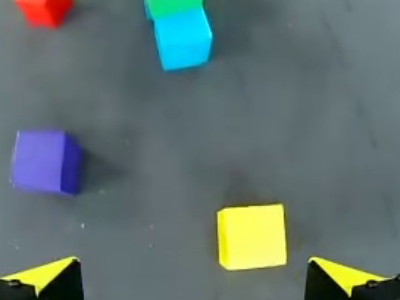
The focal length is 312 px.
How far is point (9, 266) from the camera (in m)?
0.155
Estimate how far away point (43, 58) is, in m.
0.190
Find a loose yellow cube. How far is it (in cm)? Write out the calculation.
Pixel: (253, 236)
Endpoints: (250, 206), (254, 268)
Size in the image = √((254 - 250)² + (268 - 206)²) = 62 px
True size ≈ 3.0 cm
Depth = focal length × true size / size in the image = 312 × 3.0 / 62 = 15.1 cm
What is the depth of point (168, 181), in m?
0.177
